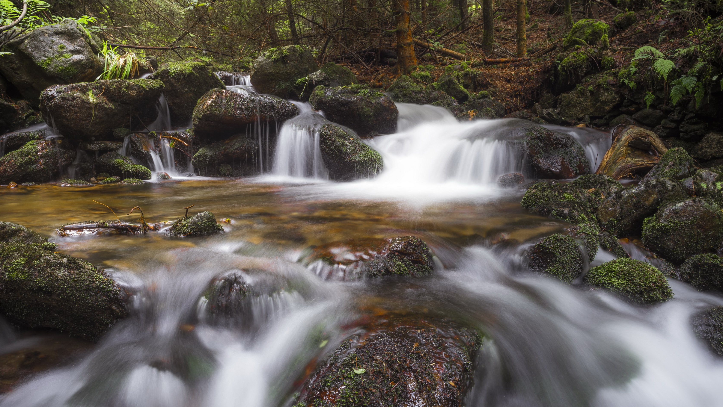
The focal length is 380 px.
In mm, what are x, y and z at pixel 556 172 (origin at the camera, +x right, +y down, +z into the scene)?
(3808, -609, 7298)

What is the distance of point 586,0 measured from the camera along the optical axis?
13.1m

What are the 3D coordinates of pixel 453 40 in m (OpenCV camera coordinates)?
(3.74, -6.61, 15.32)

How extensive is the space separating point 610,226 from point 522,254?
1.49 m

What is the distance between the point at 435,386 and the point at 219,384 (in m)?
1.54

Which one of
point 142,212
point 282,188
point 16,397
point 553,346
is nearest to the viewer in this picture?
point 16,397

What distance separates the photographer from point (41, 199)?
267 inches

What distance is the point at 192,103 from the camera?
10652mm

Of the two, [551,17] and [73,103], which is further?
[551,17]

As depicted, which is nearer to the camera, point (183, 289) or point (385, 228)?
point (183, 289)

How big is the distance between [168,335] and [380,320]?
1.70 metres

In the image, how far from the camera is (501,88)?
38.0ft

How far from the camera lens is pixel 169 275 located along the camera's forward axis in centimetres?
361

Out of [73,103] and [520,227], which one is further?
[73,103]

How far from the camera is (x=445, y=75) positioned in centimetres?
1179

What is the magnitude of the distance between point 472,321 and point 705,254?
2.65 m

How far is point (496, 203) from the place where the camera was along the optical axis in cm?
617

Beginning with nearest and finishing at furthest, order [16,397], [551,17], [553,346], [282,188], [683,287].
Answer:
[16,397] < [553,346] < [683,287] < [282,188] < [551,17]

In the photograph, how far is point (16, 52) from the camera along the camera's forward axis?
9.12 meters

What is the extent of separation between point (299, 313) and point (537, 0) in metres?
22.4

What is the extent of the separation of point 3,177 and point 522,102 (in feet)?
41.1

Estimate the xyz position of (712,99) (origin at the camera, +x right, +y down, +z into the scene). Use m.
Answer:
(5.83, -1.73, 6.12)

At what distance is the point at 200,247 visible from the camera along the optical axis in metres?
4.27
